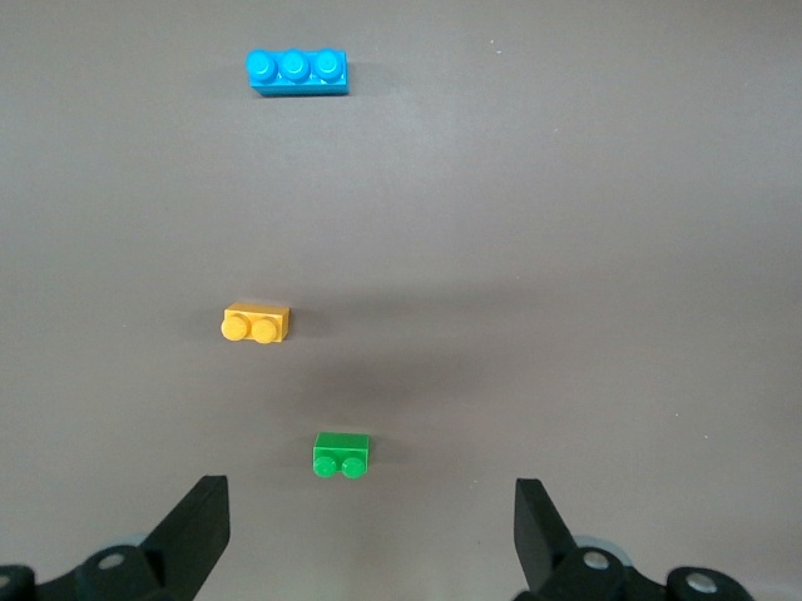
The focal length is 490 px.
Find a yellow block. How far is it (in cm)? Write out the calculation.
Pixel: (263, 324)
Opposite edges: (224, 320), (287, 326)
Size in pixels = sqrt((287 - 224)^2 + (326 - 320)^2) = 63 px
Real size ≈ 6.6 cm
Distance from the camera = focal length * real size / size in pixels = 490 * 6.6 / 63 = 51.3 cm
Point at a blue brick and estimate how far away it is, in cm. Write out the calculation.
Pixel: (293, 71)
Opposite edges: (248, 72), (346, 72)
Size in pixels = 346 - 248 = 98 px
Real size ≈ 9.3 cm
Distance from the camera = focal length * real size / size in pixels = 490 * 9.3 / 98 = 46.5 cm
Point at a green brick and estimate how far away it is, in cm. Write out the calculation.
Pixel: (341, 451)
Opposite edges: (313, 453), (367, 456)
Size in pixels = sqrt((367 - 313)^2 + (456 - 453)^2) = 54 px
Real size ≈ 6.2 cm
Distance from the camera = focal length * real size / size in pixels = 490 * 6.2 / 54 = 56.3 cm
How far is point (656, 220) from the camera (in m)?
0.554
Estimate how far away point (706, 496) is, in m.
0.639
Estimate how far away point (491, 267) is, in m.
0.558
